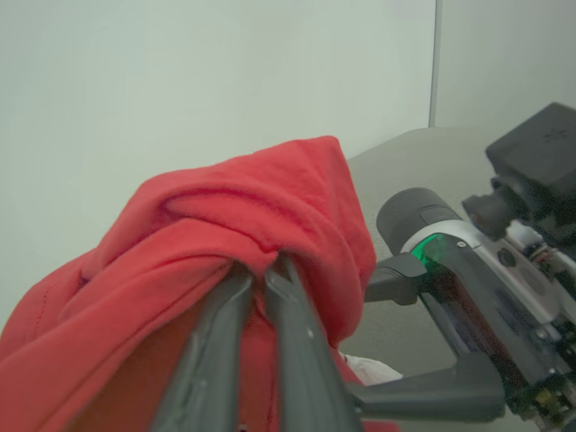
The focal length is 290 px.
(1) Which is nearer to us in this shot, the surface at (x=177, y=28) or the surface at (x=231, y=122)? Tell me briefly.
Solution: the surface at (x=177, y=28)
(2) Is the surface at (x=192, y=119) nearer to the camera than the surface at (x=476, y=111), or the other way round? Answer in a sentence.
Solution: It's the surface at (x=192, y=119).
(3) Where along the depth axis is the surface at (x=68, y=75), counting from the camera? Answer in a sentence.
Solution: I'd estimate 40.4 cm.
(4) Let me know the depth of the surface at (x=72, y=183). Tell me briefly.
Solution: About 43.6 cm from the camera.
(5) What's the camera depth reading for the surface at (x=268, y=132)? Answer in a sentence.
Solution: Its depth is about 76.4 cm.
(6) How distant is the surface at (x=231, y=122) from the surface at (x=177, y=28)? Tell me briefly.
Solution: About 21.0 cm, straight-line.
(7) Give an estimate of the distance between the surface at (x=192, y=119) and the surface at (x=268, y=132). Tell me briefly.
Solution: About 23.0 cm apart.
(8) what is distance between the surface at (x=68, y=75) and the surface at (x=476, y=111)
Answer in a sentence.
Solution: It's about 161.9 cm.
